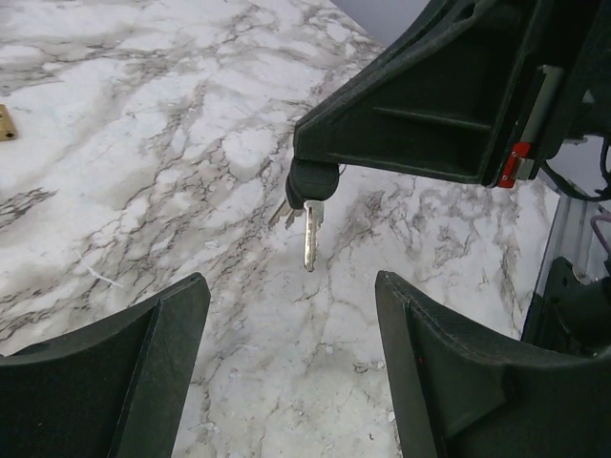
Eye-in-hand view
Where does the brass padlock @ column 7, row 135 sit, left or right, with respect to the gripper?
left

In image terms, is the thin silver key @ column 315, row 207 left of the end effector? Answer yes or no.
No

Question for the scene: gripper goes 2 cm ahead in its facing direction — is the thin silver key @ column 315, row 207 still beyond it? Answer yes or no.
Yes

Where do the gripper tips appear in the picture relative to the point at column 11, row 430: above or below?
Above

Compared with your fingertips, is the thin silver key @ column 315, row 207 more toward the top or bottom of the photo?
Top

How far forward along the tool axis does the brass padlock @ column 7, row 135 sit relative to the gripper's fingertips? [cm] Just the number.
14.9

